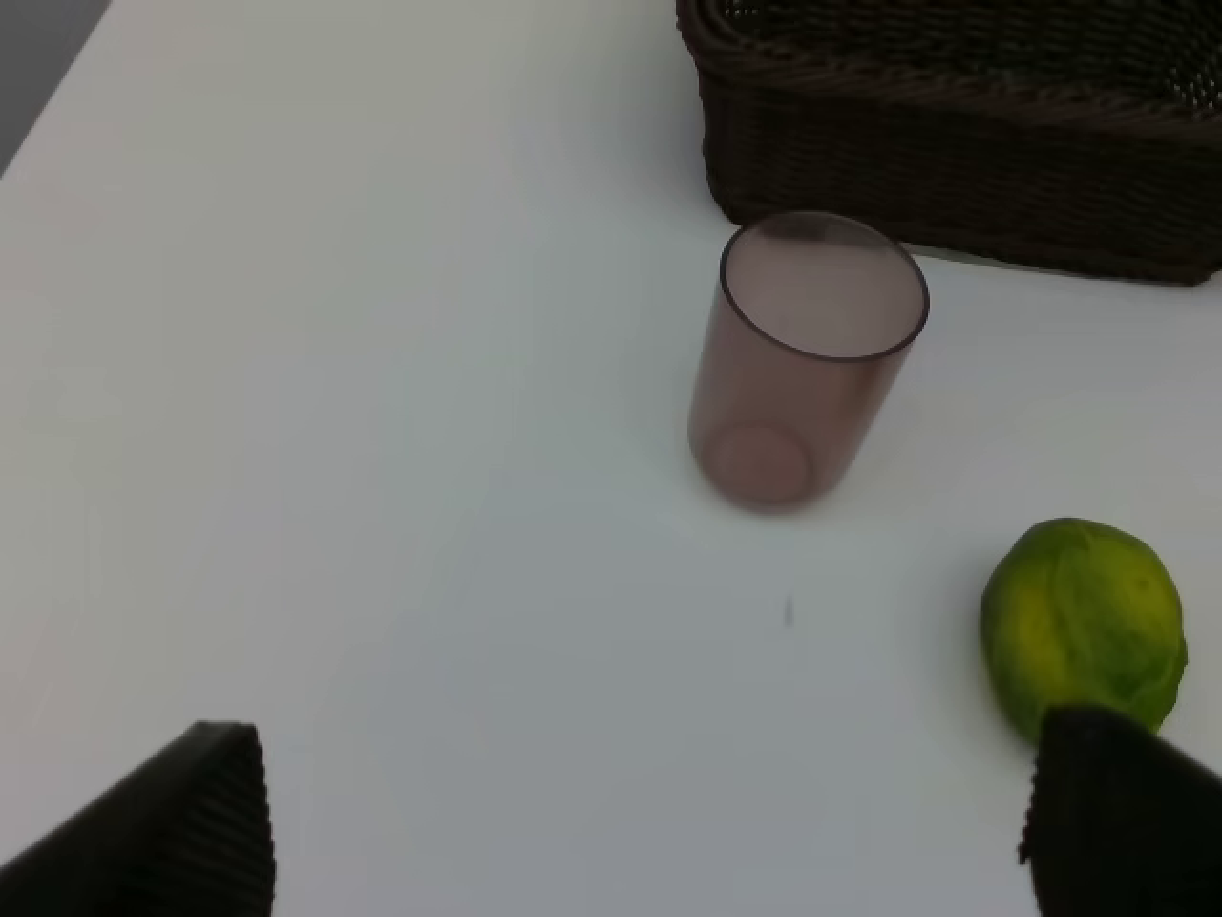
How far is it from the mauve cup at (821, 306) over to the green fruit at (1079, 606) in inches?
5.1
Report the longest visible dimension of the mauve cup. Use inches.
4.2
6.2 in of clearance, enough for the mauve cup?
yep
